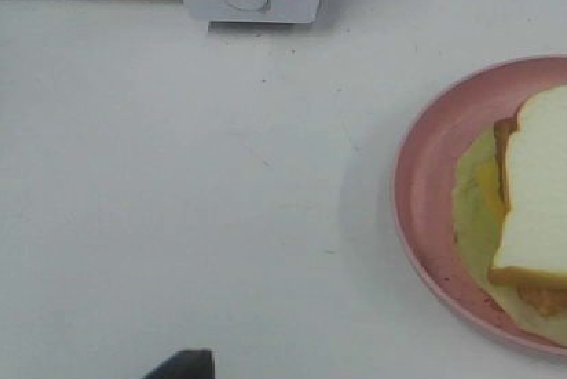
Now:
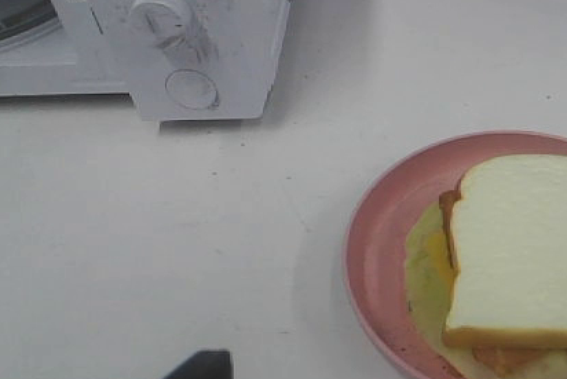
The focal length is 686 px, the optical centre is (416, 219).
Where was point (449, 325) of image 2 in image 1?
[496, 264]
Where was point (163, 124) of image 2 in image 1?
[211, 24]
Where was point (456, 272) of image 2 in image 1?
[507, 209]
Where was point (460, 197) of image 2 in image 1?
[517, 129]
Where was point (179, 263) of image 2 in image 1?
[226, 173]
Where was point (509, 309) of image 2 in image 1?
[560, 251]
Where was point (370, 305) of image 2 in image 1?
[416, 232]
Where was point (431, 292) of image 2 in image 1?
[479, 225]
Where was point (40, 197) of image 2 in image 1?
[90, 94]
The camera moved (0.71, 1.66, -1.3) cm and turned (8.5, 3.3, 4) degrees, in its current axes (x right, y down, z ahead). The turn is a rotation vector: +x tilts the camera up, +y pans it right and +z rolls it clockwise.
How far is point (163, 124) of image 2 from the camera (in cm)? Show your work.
Same point in image 1: (211, 24)
Lens distortion: small
Corrected for the turn = (211, 24) rotated by (-8.5, -3.3, -4) degrees = (164, 143)
Parallax in y = 143 - 124 = 19 px
Pixels from centre = 143 - 219 = -76 px
Depth = (focal length * move down - pixels from centre * move ahead) / parallax = (686 * 1.66 - (-76) * (-1.3)) / 19 = (1138.76 - 98.8) / 19 = 1039.96 / 19 = 54.7 cm
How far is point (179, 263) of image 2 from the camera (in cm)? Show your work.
Same point in image 1: (226, 173)
Lens distortion: small
Corrected for the turn = (226, 173) rotated by (-8.5, -3.3, -4) degrees = (183, 290)
Parallax in y = 290 - 263 = 27 px
Pixels from centre = 290 - 219 = 71 px
Depth = (focal length * move down - pixels from centre * move ahead) / parallax = (686 * 1.66 - 71 * (-1.3)) / 27 = (1138.76 - (-92.3)) / 27 = 1231.06 / 27 = 45.6 cm
